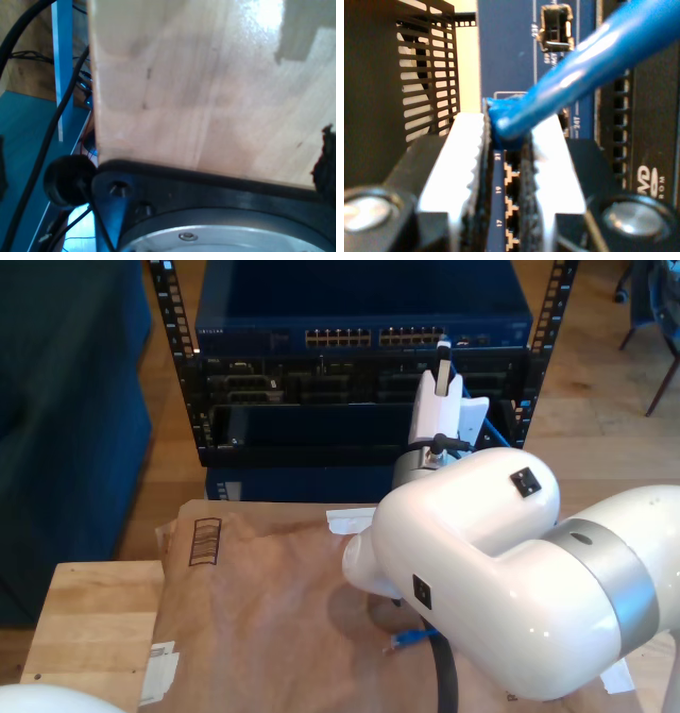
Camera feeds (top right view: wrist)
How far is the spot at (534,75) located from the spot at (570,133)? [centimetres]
2.7
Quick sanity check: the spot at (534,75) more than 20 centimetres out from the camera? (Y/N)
N
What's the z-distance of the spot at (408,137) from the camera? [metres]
0.381
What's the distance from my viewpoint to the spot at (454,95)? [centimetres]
53.7
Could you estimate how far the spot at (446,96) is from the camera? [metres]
0.503
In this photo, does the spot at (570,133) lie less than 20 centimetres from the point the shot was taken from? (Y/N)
Y
